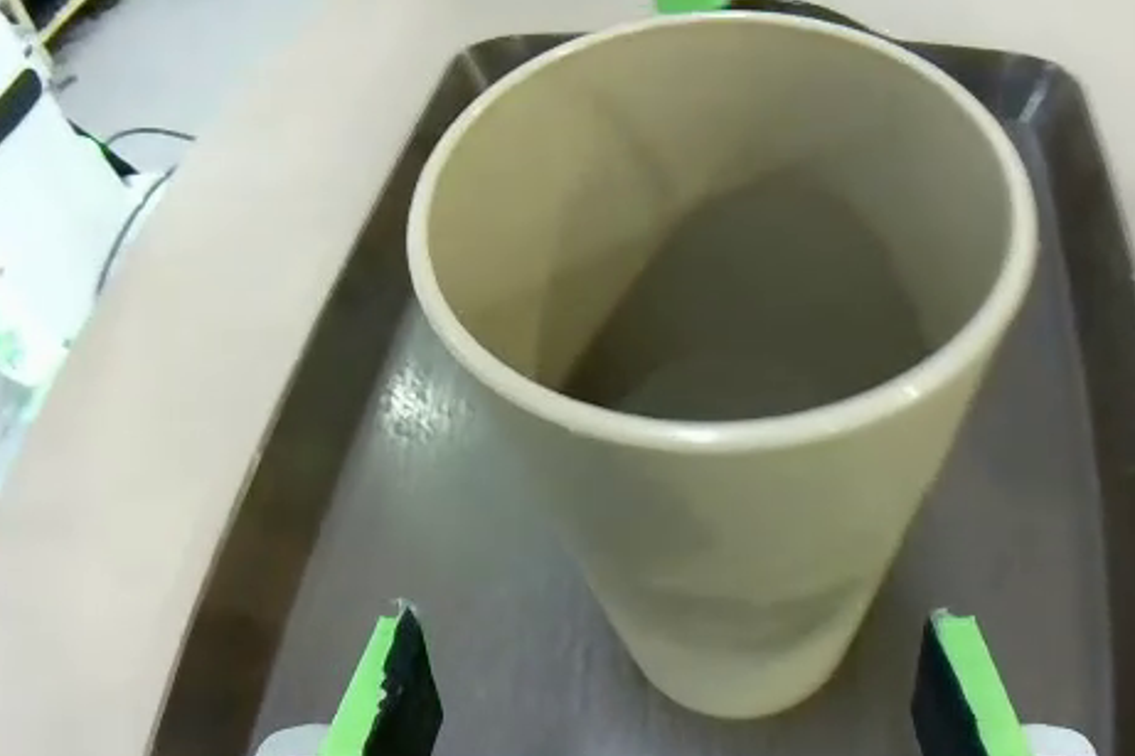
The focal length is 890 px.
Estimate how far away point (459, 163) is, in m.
0.132
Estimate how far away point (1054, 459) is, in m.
0.270
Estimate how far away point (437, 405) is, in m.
0.306
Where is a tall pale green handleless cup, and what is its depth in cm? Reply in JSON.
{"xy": [720, 249], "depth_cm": 18.6}
